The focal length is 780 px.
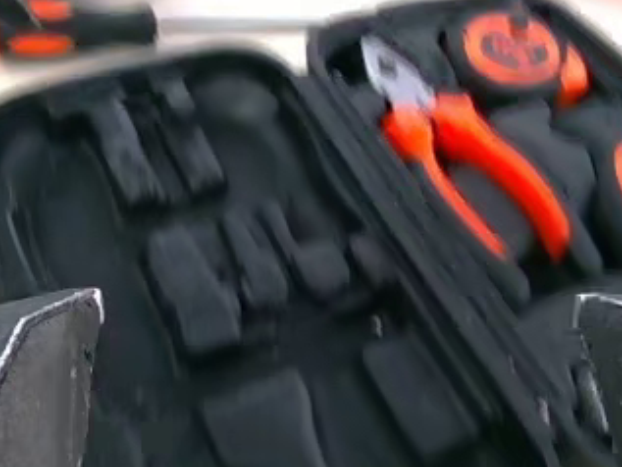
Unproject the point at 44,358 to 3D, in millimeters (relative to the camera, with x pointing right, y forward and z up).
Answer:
(-27, 79, -13)

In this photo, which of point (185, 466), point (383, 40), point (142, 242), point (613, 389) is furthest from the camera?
point (383, 40)

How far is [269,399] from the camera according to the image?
0.807 ft

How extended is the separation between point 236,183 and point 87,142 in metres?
0.07

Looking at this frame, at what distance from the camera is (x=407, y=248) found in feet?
0.93

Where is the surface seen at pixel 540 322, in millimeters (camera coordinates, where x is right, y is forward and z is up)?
(79, 269, -31)

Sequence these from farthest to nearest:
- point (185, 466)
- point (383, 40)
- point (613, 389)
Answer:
point (383, 40), point (185, 466), point (613, 389)

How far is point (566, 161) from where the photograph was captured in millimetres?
322

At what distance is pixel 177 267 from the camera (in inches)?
10.84

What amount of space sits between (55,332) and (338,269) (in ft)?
0.65

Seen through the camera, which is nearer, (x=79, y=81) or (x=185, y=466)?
(x=185, y=466)

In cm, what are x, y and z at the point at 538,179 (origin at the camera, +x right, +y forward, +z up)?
(8.9, 31.1, 2.1)

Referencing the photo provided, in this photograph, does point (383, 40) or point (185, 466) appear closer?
point (185, 466)

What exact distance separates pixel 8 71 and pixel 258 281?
186mm

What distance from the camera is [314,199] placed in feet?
1.00

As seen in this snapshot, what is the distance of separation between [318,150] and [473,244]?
0.08 metres

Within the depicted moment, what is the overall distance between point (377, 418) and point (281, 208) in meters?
0.09

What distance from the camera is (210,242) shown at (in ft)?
0.96

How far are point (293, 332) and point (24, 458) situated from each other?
0.20 m

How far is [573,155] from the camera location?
0.32 metres

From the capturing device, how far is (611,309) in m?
0.10

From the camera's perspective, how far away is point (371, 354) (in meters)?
0.26

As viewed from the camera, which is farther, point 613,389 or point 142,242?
point 142,242
